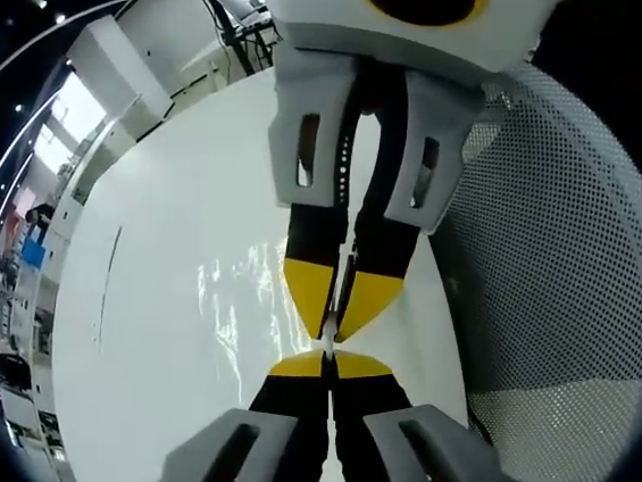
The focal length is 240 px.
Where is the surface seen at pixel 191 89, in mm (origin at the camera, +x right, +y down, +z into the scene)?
(-2552, -2952, 3517)

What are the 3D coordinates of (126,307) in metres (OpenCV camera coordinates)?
(-0.344, 0.118, 0.311)

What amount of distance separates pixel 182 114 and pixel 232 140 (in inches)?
17.55

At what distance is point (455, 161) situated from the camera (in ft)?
0.261

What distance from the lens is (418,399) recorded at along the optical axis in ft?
0.520

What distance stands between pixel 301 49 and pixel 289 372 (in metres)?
0.122

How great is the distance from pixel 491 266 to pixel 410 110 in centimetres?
17.1

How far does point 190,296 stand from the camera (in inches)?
10.83

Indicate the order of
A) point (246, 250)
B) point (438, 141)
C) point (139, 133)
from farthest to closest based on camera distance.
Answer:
point (139, 133) > point (246, 250) > point (438, 141)

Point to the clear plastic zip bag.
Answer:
[240,306]

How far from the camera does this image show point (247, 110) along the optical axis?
1.487 feet

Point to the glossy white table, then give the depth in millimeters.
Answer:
(160, 249), 337 millimeters

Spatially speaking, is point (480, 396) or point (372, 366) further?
point (480, 396)

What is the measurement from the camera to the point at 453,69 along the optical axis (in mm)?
55

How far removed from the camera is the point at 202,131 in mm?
484

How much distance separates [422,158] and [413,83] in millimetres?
29

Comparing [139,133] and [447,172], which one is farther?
[139,133]

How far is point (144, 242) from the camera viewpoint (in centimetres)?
36.5

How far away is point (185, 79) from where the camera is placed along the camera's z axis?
3480mm
